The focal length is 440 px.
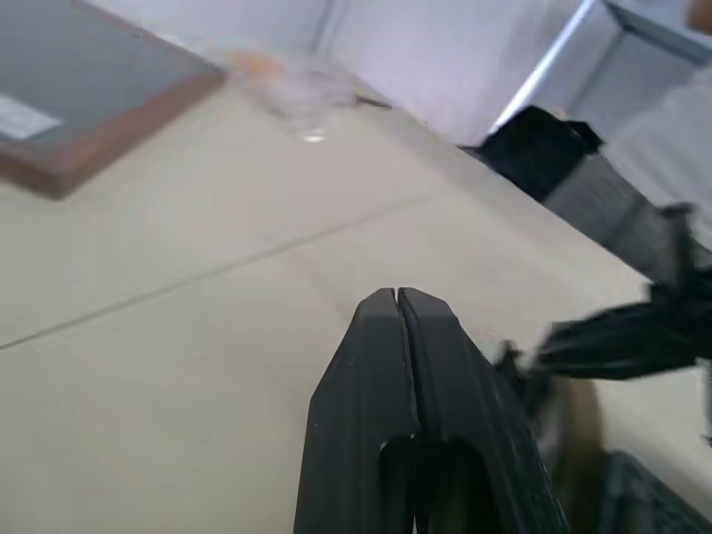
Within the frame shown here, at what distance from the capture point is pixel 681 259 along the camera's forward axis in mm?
210

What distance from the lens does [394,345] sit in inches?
2.77

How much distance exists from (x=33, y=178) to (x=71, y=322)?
0.10 metres

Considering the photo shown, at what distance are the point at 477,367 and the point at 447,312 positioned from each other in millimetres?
15

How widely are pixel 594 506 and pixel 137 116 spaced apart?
39.1 cm

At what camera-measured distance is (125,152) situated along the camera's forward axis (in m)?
0.30

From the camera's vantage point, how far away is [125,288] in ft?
0.71

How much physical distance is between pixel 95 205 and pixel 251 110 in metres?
0.25

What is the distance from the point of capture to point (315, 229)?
0.34 meters

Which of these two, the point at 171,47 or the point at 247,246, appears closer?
the point at 247,246

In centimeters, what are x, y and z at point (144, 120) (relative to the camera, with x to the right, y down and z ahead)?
(-15.8, -11.1, 32.7)

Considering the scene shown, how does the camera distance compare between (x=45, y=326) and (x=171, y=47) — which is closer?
(x=45, y=326)

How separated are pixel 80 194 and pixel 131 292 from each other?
0.09 metres

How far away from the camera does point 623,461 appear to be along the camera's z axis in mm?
263

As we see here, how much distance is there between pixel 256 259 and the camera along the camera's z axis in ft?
0.91

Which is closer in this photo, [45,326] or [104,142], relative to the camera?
[45,326]

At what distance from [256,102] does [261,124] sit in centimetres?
4.4

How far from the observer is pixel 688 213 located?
21.6 cm

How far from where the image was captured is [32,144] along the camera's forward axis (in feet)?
0.82

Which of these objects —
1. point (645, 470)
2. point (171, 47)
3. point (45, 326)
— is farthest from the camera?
point (171, 47)

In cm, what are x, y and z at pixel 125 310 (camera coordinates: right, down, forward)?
(-10.8, 2.0, 20.6)

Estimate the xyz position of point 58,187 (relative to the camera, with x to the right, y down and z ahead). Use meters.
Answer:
(-0.166, -0.045, 0.243)

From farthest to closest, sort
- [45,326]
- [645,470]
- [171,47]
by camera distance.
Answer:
[171,47] > [645,470] > [45,326]
